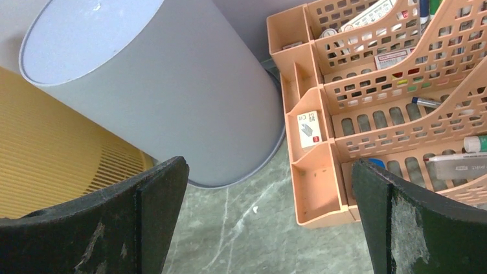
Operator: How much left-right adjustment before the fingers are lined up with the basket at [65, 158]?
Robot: Left: 0.290m.
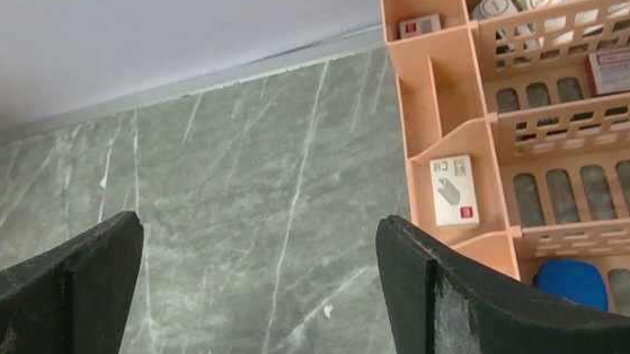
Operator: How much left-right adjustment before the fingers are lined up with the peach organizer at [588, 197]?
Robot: Right: 0.240m.
